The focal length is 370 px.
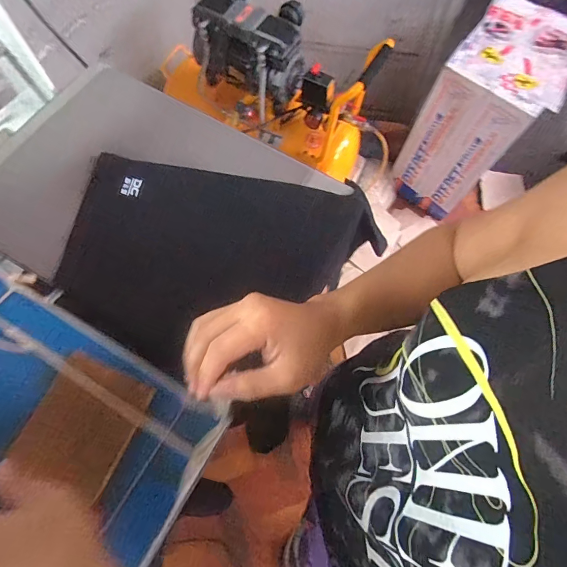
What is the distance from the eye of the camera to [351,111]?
3.410 feet

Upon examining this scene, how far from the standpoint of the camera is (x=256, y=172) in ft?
2.167

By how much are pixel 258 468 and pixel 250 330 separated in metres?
1.220

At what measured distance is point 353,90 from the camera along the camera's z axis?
33.38 inches

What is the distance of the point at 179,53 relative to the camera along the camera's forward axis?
4.083ft

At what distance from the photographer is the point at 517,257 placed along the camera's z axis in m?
0.257

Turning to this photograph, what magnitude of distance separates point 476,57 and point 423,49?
378mm

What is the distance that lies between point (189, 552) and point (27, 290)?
45.84 inches

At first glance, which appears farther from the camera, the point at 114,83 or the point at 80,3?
the point at 80,3

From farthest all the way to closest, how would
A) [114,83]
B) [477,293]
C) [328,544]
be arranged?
[114,83] > [328,544] > [477,293]

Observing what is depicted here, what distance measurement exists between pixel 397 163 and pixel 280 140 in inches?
26.00

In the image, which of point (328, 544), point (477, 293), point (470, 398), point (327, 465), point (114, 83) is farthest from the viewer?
point (114, 83)

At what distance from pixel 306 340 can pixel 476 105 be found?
3.982 ft

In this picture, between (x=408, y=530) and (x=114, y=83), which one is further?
(x=114, y=83)

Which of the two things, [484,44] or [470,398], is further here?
[484,44]

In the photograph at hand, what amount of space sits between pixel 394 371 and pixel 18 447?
354 millimetres

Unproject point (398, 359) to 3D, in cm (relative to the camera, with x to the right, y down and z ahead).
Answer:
(10.5, 6.8, 33.0)

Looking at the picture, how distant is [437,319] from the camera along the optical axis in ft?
0.929

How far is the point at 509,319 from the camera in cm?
22.2

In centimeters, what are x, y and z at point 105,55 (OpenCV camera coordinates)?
(-54.0, -69.3, 111.8)

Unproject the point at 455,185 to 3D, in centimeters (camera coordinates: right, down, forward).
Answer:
(71.6, -40.5, 148.4)

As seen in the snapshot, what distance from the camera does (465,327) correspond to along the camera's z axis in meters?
0.249

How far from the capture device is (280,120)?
3.779ft
